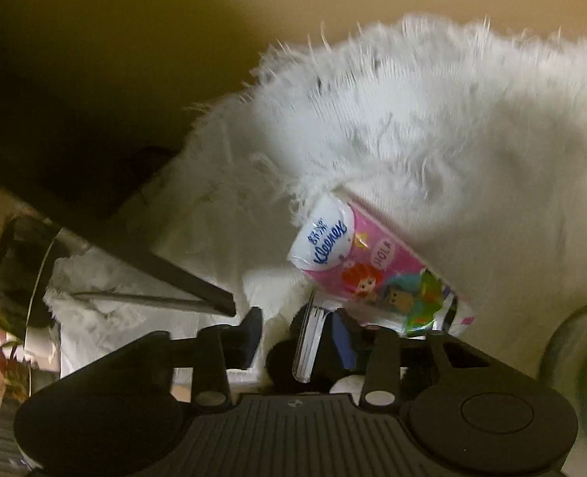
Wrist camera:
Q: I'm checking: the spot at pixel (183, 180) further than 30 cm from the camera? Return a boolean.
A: False
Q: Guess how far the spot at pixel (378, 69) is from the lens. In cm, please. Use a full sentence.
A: From where the picture was taken, the spot at pixel (378, 69) is about 11 cm away.
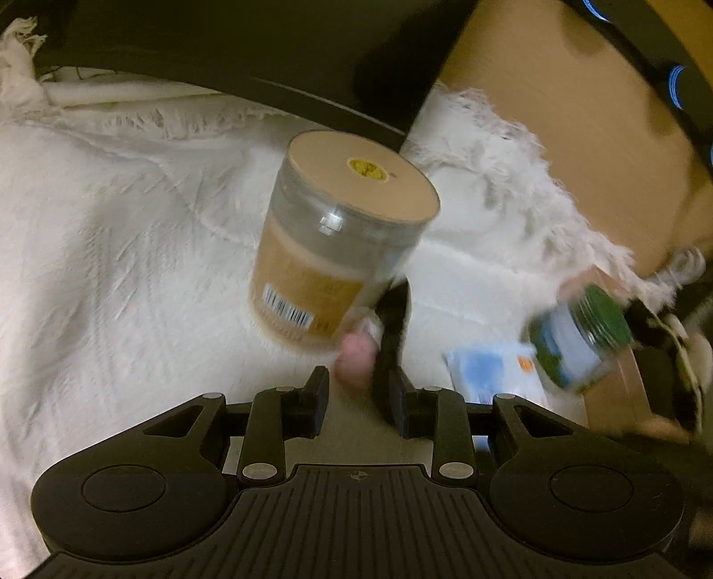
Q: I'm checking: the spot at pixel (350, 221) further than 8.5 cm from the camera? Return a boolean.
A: True
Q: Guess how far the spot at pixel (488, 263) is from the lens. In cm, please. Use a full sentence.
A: From where the picture was taken, the spot at pixel (488, 263) is about 33 cm away.
